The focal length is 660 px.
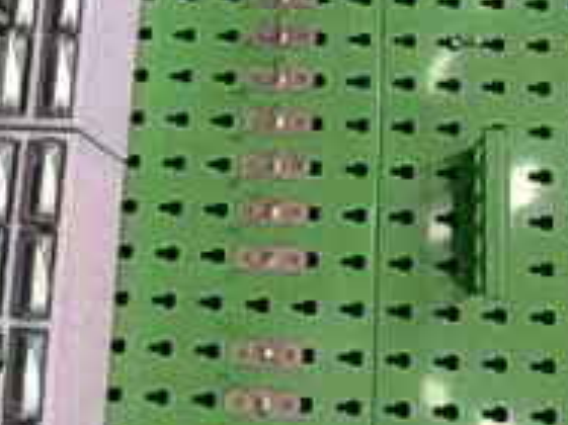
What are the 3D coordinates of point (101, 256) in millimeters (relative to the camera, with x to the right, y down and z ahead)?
(-182, 44, 659)

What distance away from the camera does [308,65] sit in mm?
732

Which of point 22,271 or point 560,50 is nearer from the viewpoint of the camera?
point 22,271

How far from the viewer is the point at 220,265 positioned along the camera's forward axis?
0.707 m

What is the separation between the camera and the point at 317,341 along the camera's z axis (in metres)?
0.694

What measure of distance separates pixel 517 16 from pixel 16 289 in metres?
0.592

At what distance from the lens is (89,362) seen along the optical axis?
639 mm

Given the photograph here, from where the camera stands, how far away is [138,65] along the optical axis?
741mm

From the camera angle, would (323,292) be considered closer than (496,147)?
No

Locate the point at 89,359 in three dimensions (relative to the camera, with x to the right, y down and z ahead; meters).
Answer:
(-0.187, 0.142, 0.639)

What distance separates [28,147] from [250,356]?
1.007ft

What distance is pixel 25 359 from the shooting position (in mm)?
551

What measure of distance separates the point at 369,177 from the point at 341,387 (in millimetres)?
223

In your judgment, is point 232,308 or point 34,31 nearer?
point 34,31

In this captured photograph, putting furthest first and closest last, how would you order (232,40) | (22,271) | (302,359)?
(232,40) > (302,359) > (22,271)

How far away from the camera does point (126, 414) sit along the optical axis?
0.694m

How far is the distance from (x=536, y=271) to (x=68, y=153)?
49.3 centimetres

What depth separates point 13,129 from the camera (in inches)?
22.51

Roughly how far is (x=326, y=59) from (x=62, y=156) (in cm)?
31.6

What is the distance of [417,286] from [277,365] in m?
0.168

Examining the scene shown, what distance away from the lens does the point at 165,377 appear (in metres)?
0.697

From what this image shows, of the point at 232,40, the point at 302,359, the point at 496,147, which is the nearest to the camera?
the point at 496,147

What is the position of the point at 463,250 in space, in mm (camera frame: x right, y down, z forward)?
(190, 40, 696)
